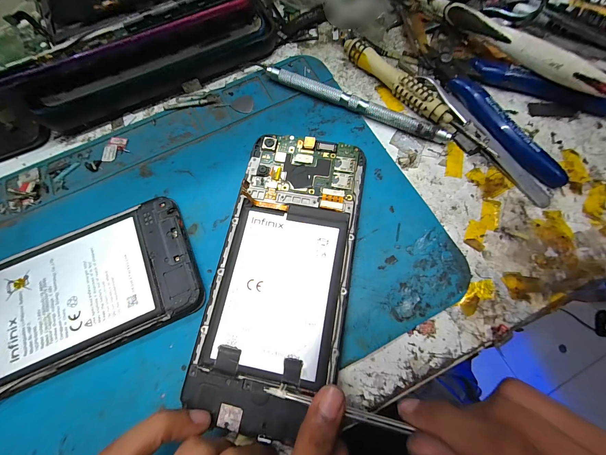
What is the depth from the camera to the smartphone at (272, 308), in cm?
13.9
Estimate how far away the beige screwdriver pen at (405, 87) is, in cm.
17.8
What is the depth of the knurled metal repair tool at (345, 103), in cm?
17.3
